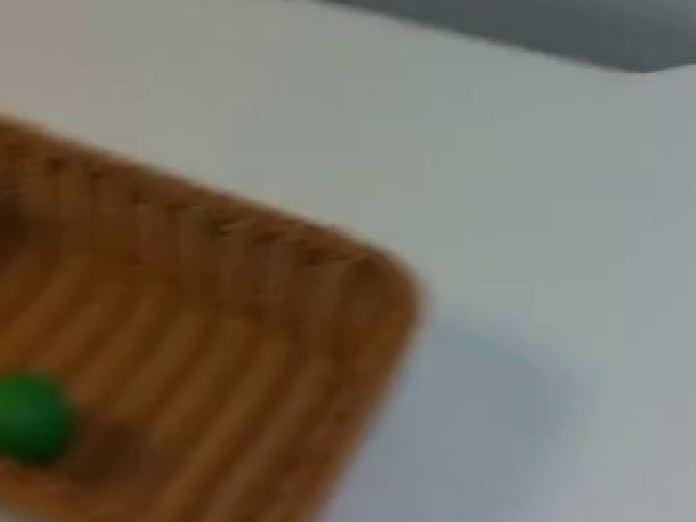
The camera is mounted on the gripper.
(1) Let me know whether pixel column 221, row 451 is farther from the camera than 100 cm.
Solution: No.
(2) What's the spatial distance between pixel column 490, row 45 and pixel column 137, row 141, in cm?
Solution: Roughly 24.2 cm.
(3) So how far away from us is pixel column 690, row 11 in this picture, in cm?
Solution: Estimated at 84.3 cm.
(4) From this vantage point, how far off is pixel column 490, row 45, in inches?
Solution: The camera is 32.6 in from pixel column 490, row 45.
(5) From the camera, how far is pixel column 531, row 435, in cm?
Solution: Roughly 61.2 cm from the viewpoint.
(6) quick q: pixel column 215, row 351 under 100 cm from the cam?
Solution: Yes.
